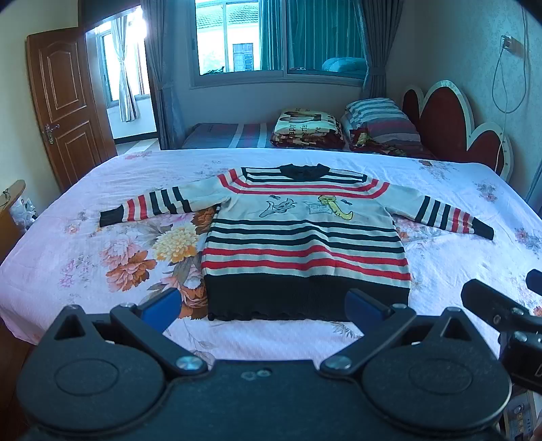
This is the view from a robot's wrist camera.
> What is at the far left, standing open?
A brown wooden door
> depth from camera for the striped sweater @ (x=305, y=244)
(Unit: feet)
1.7 ft
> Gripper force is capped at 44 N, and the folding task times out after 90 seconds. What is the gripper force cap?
The gripper force is capped at 44 N.
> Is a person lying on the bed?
No, nobody is there.
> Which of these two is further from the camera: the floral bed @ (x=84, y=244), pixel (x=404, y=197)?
Pixel (x=404, y=197)
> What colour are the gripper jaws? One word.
Black
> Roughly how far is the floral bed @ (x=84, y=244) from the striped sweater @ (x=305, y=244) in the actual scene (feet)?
1.8 ft
